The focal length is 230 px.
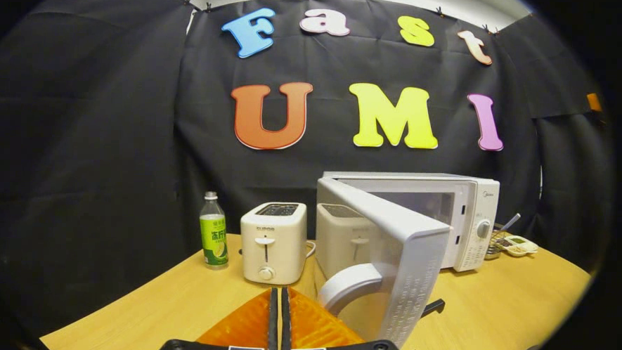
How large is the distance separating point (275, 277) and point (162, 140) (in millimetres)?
717

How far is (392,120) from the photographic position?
0.848 metres

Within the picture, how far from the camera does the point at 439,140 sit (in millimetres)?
840

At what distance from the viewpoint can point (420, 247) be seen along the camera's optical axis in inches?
4.43

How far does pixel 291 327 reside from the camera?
0.282 ft

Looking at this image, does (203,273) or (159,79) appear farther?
(159,79)

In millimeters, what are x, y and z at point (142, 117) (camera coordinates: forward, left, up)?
(637, 613, 259)

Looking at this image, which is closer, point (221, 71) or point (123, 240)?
point (123, 240)

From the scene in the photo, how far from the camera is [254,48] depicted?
2.788 ft

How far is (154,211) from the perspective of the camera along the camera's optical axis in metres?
0.690

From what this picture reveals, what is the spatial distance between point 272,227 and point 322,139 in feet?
1.723

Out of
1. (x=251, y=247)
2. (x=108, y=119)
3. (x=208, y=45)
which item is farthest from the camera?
(x=208, y=45)

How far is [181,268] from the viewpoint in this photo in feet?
1.452

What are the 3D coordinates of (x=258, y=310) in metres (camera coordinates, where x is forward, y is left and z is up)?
(0.101, 0.027, -0.085)

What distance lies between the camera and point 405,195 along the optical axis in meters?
0.445

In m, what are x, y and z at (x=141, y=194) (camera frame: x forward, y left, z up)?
(0.644, 0.610, -0.068)

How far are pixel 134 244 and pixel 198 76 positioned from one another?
2.739ft

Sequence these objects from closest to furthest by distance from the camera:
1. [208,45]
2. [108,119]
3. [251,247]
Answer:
[251,247] → [108,119] → [208,45]

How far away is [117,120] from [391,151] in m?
1.033

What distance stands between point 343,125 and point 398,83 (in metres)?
0.345

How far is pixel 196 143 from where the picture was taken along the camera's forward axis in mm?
821

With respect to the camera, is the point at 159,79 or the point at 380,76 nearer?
the point at 159,79

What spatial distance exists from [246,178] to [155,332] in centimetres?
69.2
